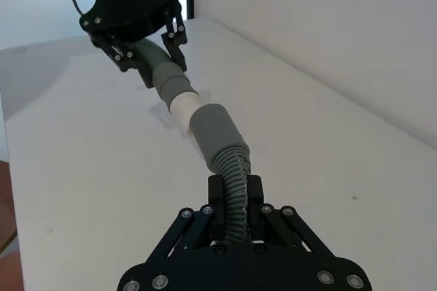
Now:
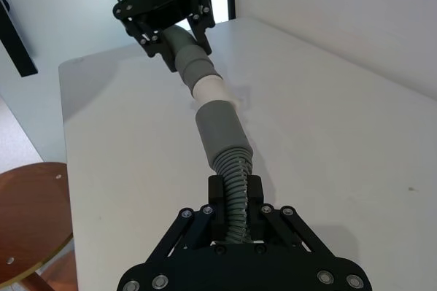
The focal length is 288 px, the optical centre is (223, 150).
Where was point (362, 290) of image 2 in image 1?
on the gripper
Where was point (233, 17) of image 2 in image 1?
[192, 16]
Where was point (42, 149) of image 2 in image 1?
out of view
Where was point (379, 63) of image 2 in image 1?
[327, 76]
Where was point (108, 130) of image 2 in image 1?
[57, 130]
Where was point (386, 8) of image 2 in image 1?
[335, 28]
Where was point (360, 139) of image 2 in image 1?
[310, 149]
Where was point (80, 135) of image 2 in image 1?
[25, 135]
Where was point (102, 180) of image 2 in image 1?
[51, 186]
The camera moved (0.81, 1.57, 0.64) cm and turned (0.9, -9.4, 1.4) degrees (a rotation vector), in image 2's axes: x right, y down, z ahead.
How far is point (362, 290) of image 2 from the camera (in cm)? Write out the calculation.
Match in image 1: it moves with the camera, so can't triangulate
Estimated depth ≈ 10.5 cm
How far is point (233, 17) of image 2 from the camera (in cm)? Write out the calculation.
Match in image 1: (192, 16)
Lens distortion: small
Without the rotation = (192, 16) rotated by (-0.9, 9.4, -1.4) degrees = (236, 22)
Disparity in y = 22 − 17 = 5 px, too small to triangulate
Estimated depth ≈ 93.7 cm
